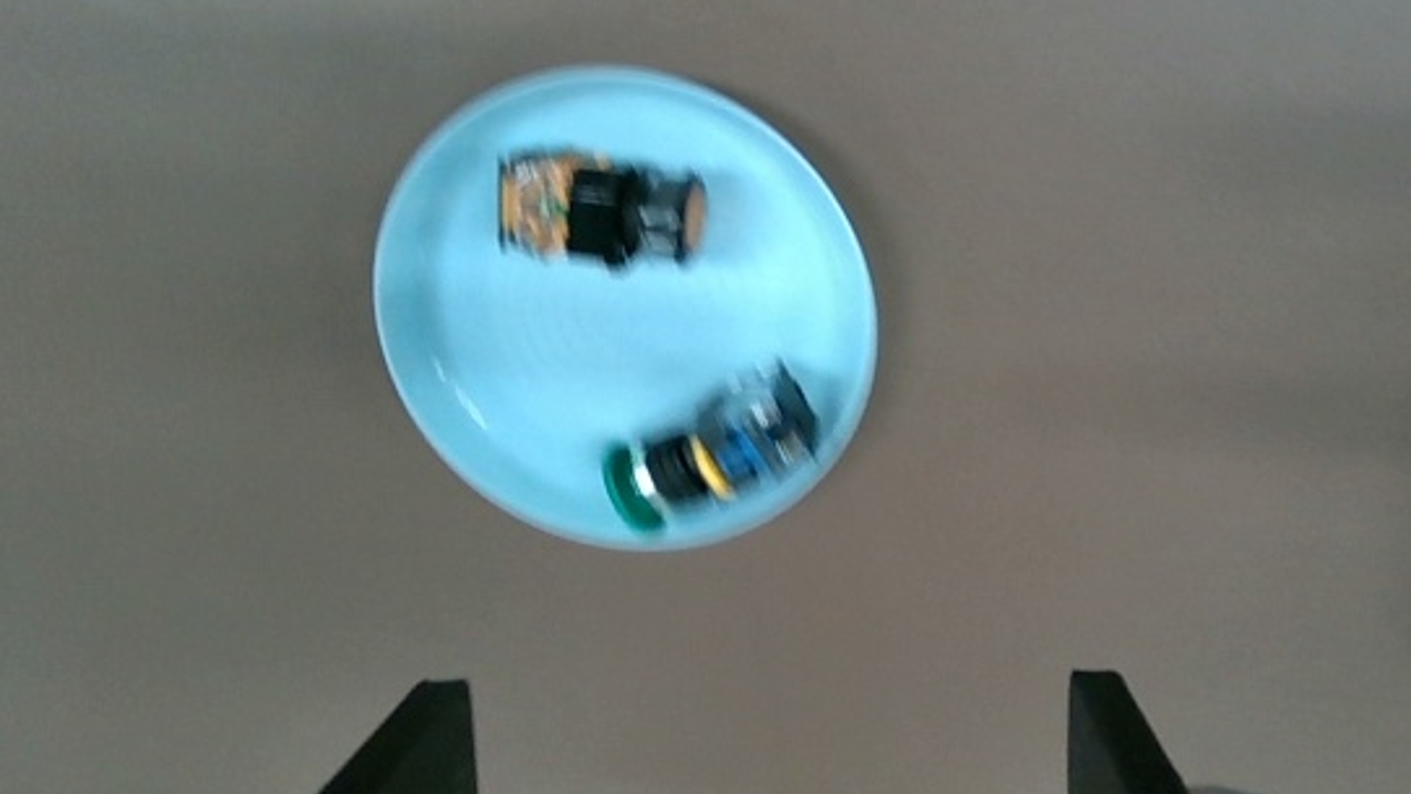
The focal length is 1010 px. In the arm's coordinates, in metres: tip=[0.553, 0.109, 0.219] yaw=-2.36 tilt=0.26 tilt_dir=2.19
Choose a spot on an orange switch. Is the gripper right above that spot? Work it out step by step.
Orange switch: at (602, 209)
Going straight down, the gripper lands at: (837, 278)
Gap right in the image ≈ -0.077 m
Gap up in the image ≈ 0.033 m
Image right, in the arm's axes = (cos(yaw), sin(yaw)) = (cos(-2.36), sin(-2.36)) = (-0.710, -0.704)
Image up, in the arm's axes = (-sin(yaw), cos(yaw)) = (0.704, -0.710)
Move = gap right * image right + gap up * image up = -0.077 * (-0.710, -0.704) + 0.033 * (0.704, -0.710) = (0.078, 0.031) m
Goal = tip + move = (0.553, 0.109) + (0.078, 0.031) = (0.631, 0.140) m
Length of the move = sqrt(0.078^2 + 0.031^2) = 0.084 m
Lined up (within 0.02 m)? 0.084 >= 0.02, so no
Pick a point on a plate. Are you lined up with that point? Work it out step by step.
Plate: at (495, 376)
Going straight down, the gripper lands at: (837, 278)
Gap right in the image ≈ -0.136 m
Gap up in the image ≈ -0.040 m
Image right, in the arm's axes = (cos(yaw), sin(yaw)) = (cos(-2.36), sin(-2.36)) = (-0.710, -0.704)
Image up, in the arm's axes = (-sin(yaw), cos(yaw)) = (0.704, -0.710)
Move = gap right * image right + gap up * image up = -0.136 * (-0.710, -0.704) + (-0.040) * (0.704, -0.710) = (0.068, 0.124) m
Goal = tip + move = (0.553, 0.109) + (0.068, 0.124) = (0.621, 0.233) m
Length of the move = sqrt(0.068^2 + 0.124^2) = 0.141 m
Lined up (within 0.02 m)? 0.141 >= 0.02, so no
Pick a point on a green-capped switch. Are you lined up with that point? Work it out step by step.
Green-capped switch: at (709, 454)
Going straight down, the gripper lands at: (837, 278)
Gap right in the image ≈ -0.046 m
Gap up in the image ≈ -0.058 m
Image right, in the arm's axes = (cos(yaw), sin(yaw)) = (cos(-2.36), sin(-2.36)) = (-0.710, -0.704)
Image up, in the arm's axes = (-sin(yaw), cos(yaw)) = (0.704, -0.710)
Move = gap right * image right + gap up * image up = -0.046 * (-0.710, -0.704) + (-0.058) * (0.704, -0.710) = (-0.008, 0.074) m
Goal = tip + move = (0.553, 0.109) + (-0.008, 0.074) = (0.545, 0.183) m
Length of the move = sqrt((-0.008)^2 + 0.074^2) = 0.074 m
Lined up (within 0.02 m)? 0.074 >= 0.02, so no
